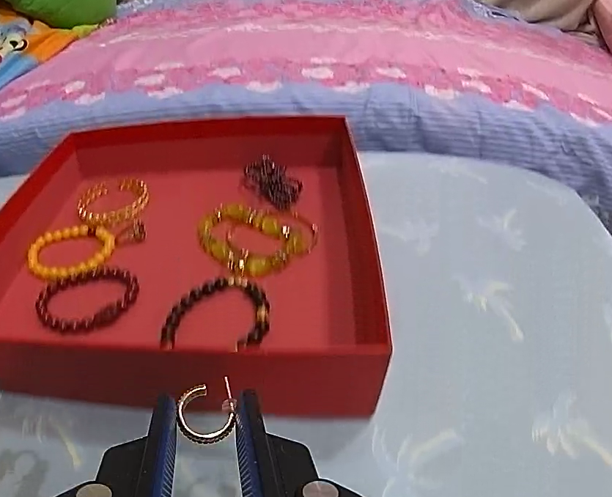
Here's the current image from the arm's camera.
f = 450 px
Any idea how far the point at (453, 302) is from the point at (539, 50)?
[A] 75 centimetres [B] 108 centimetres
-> A
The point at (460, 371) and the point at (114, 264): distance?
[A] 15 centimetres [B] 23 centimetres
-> B
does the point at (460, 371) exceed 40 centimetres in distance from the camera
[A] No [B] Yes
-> A
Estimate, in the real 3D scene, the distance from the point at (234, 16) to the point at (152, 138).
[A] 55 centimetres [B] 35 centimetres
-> A
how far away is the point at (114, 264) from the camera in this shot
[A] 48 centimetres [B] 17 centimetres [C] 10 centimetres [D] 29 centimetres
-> D
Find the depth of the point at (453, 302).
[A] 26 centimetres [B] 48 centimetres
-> A
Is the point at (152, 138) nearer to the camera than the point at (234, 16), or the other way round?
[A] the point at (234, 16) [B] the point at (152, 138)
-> B
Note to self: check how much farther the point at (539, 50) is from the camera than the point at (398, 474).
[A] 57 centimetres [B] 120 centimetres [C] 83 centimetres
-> A
